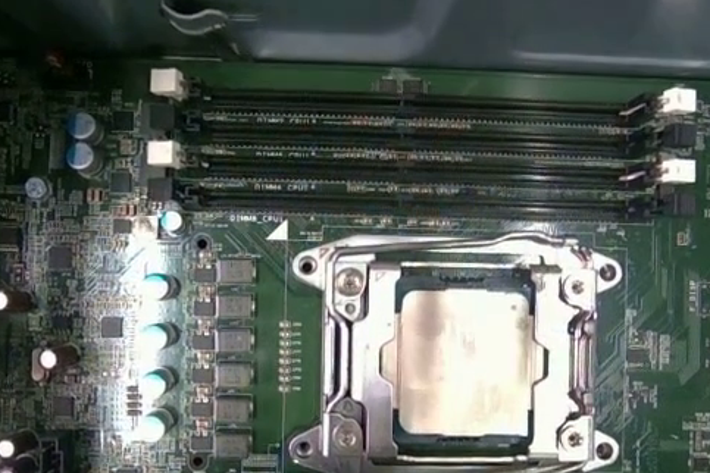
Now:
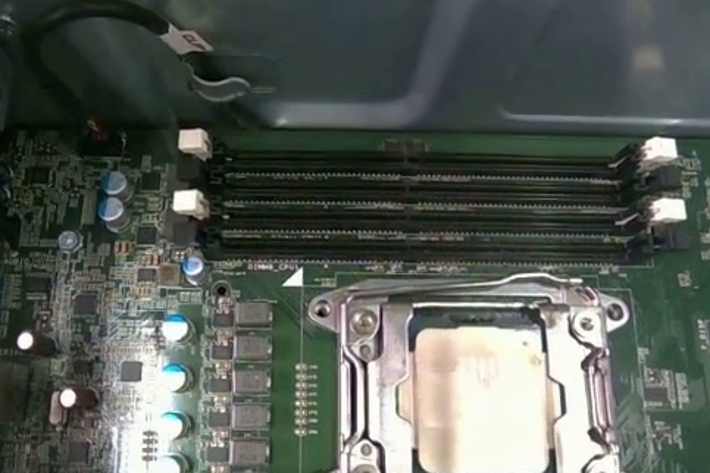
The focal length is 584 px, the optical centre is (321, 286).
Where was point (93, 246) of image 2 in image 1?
[64, 193]
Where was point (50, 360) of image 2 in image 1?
[28, 315]
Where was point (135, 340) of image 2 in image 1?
[115, 295]
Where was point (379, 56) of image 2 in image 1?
out of view
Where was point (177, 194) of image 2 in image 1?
[151, 144]
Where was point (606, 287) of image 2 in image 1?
[602, 245]
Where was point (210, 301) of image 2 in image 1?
[191, 255]
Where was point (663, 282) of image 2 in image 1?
[661, 241]
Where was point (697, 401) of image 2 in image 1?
[677, 362]
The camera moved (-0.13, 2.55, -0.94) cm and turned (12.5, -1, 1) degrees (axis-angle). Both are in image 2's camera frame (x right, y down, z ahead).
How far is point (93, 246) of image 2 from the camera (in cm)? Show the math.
Same point in image 1: (64, 193)
Lens distortion: small
Without the rotation = (64, 193) rotated by (-12.5, 1, -1) degrees = (78, 326)
Disparity in y = 326 - 246 = 80 px
Pixels from centre = 326 - 286 = 40 px
Depth = (focal length * move down - pixels from centre * move ahead) / disparity = (584 * 2.55 - 40 * (-0.94)) / 80 = (1489.2 - (-37.6)) / 80 = 1526.8 / 80 = 19.1 cm
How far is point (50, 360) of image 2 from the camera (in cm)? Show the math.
Same point in image 1: (28, 315)
Lens distortion: small
Without the rotation = (28, 315) rotated by (-12.5, 1, -1) degrees = (32, 451)
Disparity in y = 451 - 360 = 91 px
Pixels from centre = 451 - 286 = 165 px
Depth = (focal length * move down - pixels from centre * move ahead) / disparity = (584 * 2.55 - 165 * (-0.94)) / 91 = (1489.2 - (-155.1)) / 91 = 1644.3 / 91 = 18.1 cm
